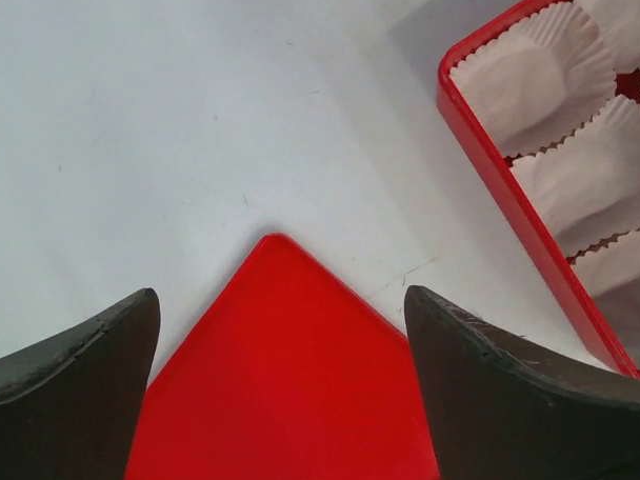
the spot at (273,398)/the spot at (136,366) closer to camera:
spot at (136,366)
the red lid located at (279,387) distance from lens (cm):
33
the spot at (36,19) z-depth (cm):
38
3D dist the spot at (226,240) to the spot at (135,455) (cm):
19
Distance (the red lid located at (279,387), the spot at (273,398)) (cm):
1
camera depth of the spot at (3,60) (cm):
39
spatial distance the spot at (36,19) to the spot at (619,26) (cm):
44
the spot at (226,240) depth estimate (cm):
34
